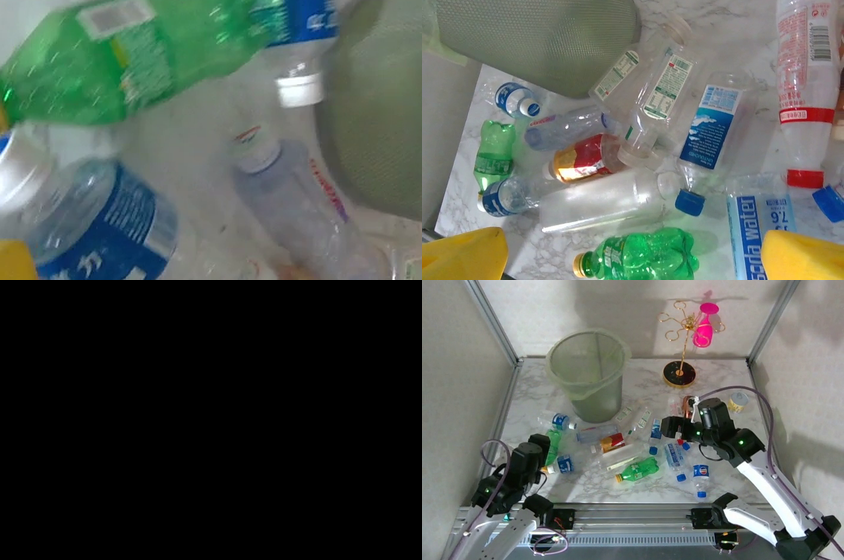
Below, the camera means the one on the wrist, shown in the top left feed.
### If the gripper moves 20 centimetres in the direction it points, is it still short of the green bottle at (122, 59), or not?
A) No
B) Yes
A)

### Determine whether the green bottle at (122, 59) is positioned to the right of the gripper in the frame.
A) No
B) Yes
A)

